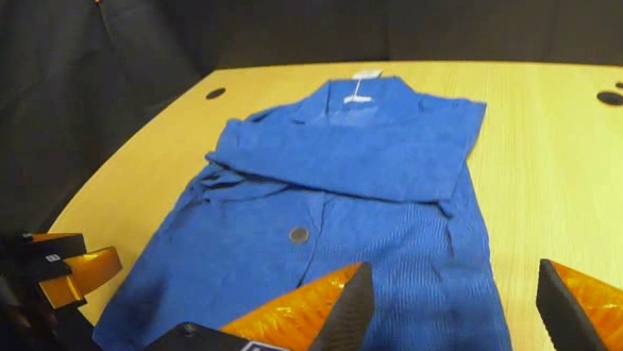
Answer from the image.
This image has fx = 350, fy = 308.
The actual distance between pixel 282,281 and pixel 620,123 is close to 51.5 cm.
The actual distance between pixel 369,63 and pixel 369,4 is close to 15.8 cm.
The actual distance between pixel 190,171 and pixel 570,56 is close to 75.4 cm.
The range from the camera to pixel 620,123 is 34.0 cm.
